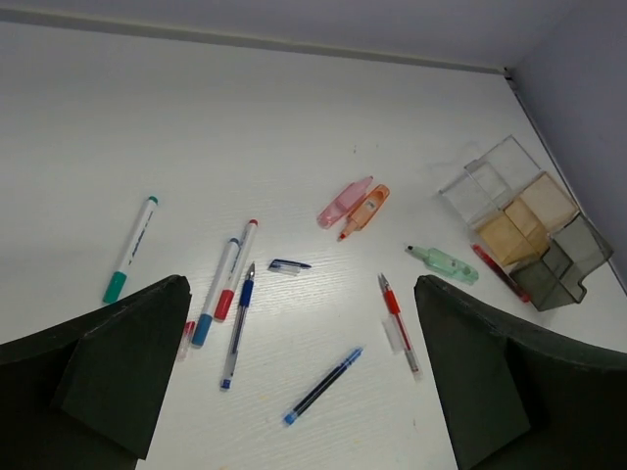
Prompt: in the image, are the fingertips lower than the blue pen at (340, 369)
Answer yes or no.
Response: No.

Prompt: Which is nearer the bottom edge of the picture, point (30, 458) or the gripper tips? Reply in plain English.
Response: Point (30, 458) is nearer the bottom of the picture than the gripper tips.

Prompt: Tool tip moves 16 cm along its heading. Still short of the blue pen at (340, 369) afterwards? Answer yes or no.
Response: No.

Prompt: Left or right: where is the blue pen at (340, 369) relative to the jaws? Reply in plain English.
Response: Going by the photo, right.

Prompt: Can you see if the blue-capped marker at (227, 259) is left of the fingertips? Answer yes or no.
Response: Yes.

